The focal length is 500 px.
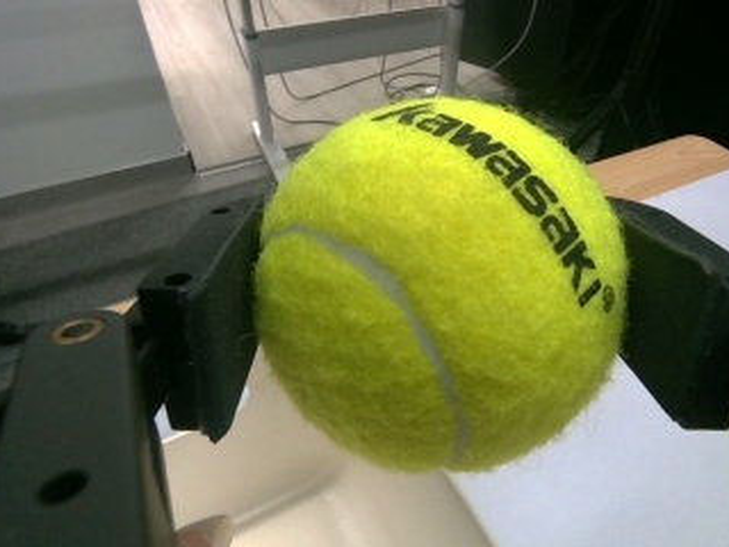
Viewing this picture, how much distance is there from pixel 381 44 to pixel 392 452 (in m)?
1.975

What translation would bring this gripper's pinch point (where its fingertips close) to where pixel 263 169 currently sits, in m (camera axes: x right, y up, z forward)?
(-0.378, 0.372, 1.722)

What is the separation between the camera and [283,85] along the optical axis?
2.301 meters

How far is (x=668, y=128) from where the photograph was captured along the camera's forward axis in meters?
1.471

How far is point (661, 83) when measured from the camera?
1431mm

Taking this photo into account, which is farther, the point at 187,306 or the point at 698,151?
the point at 698,151

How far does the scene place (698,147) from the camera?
2.077 feet

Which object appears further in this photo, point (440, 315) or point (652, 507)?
point (652, 507)

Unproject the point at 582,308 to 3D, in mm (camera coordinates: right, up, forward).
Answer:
(36, -6, 79)

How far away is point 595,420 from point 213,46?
2.835m

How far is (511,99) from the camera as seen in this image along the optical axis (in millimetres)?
2145

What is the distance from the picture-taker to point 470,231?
75 millimetres

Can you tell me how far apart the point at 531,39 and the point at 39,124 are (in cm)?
164.8

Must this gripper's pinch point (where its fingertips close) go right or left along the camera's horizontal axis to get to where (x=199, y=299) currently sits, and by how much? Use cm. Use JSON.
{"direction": "left", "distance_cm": 3.7}

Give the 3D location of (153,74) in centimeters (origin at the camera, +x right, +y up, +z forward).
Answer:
(-61.4, 58.4, 148.6)

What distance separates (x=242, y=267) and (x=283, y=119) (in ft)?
6.923

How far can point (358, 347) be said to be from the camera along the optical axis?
8.0cm

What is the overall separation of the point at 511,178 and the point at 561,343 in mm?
28

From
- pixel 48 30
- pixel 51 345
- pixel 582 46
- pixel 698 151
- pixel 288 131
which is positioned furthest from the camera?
pixel 288 131

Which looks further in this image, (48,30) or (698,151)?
(48,30)

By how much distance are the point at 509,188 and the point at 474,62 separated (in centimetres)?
221.1

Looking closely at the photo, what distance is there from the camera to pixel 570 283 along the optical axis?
3.05 inches

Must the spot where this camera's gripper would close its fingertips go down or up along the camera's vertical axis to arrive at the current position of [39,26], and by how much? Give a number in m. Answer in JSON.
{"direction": "up", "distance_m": 0.618}

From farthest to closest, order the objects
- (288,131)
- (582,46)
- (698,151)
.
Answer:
(288,131)
(582,46)
(698,151)

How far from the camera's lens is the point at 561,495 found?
0.295m

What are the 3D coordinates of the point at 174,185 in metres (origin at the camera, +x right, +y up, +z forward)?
(-0.652, 0.302, 1.750)

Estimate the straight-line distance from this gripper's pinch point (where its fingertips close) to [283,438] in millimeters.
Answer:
201
